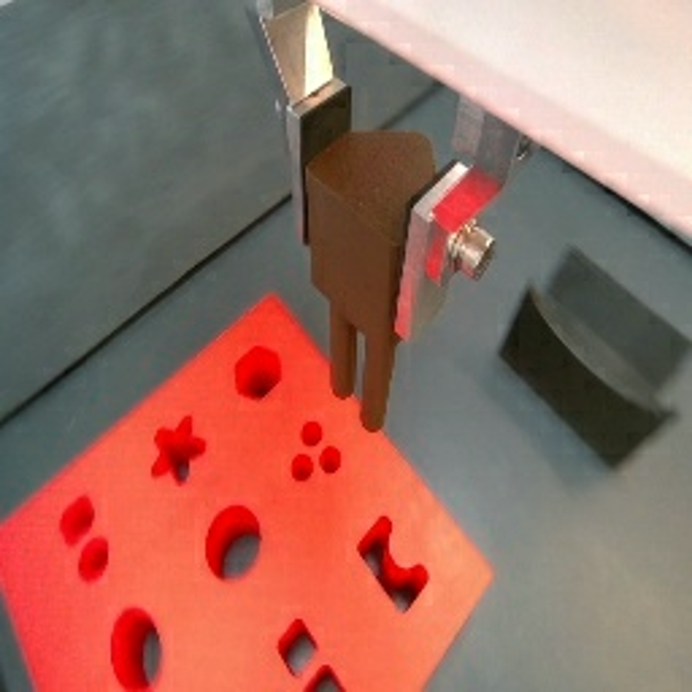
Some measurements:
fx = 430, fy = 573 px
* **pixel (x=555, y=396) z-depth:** 14in
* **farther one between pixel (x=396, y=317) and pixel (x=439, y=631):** pixel (x=439, y=631)
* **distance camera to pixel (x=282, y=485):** 11in
